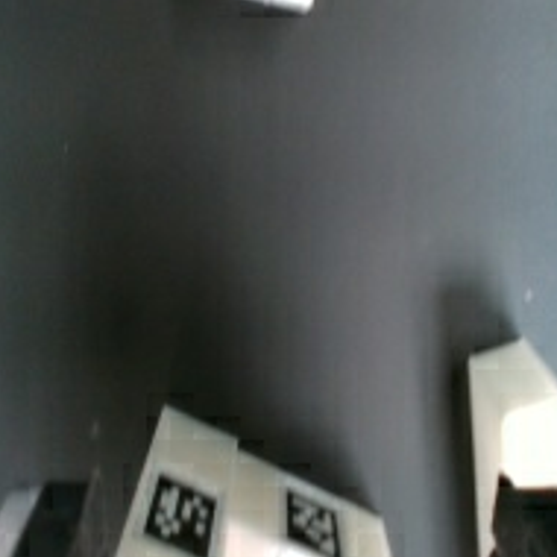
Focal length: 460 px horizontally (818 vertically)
the depth at the spot at (238, 555)?
=> Estimated at 15.0 centimeters.
Judging from the image, how far is the spot at (60, 63) from the spot at (294, 291)?
=> I'd say 9.5 centimeters.
Estimate the distance from the camera to the spot at (312, 89).
=> 16.3 centimeters or so.
